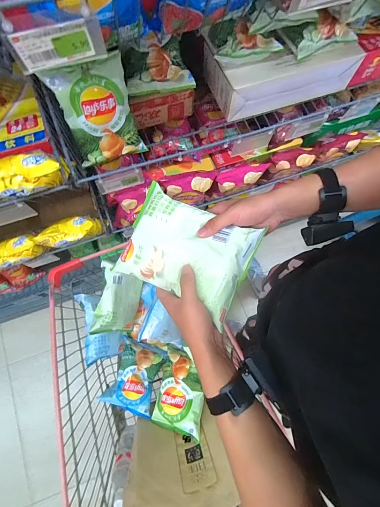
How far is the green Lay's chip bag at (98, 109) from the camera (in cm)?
57.1
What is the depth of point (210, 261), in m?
0.388
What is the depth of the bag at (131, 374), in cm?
77.5
